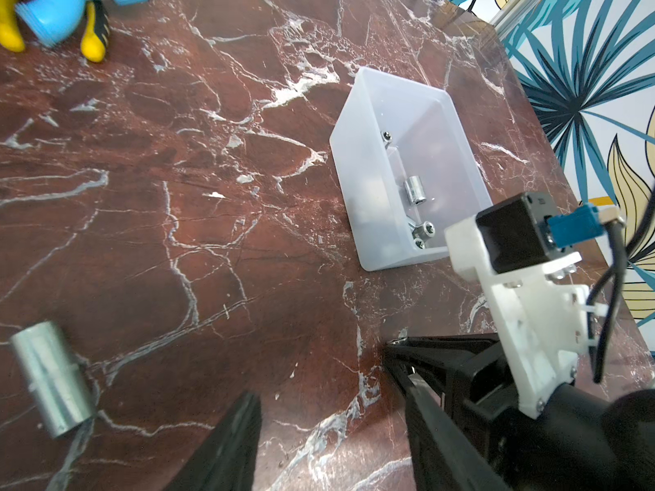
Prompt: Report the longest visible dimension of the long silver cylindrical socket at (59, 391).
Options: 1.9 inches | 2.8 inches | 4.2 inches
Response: 1.9 inches

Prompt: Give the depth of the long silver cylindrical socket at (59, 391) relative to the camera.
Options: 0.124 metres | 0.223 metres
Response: 0.124 metres

